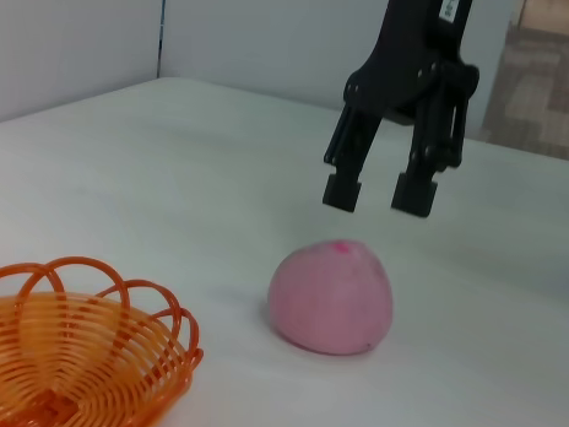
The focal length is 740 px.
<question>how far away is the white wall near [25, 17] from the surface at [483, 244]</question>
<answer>About 16.0 inches apart.</answer>
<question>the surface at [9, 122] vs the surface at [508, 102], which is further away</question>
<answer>The surface at [508, 102] sits farther back.</answer>
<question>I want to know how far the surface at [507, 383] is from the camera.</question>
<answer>The depth is 14.2 inches.</answer>
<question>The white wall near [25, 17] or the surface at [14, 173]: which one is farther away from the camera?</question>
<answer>The more distant is the white wall near [25, 17].</answer>
